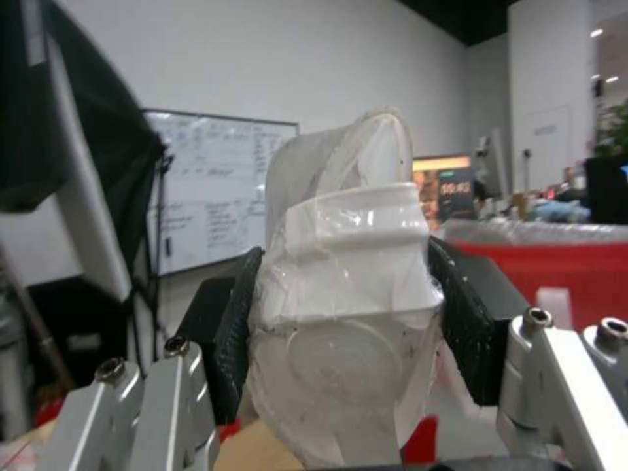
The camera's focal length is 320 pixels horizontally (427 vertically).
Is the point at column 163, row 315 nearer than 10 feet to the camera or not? Yes
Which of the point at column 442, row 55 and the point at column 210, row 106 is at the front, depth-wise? The point at column 210, row 106
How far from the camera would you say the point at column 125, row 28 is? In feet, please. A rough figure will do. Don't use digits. Seven feet
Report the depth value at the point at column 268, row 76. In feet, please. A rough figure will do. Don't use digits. Ten feet
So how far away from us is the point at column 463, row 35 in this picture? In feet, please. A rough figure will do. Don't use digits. Nineteen feet
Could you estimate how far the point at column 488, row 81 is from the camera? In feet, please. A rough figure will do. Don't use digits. Eighteen feet
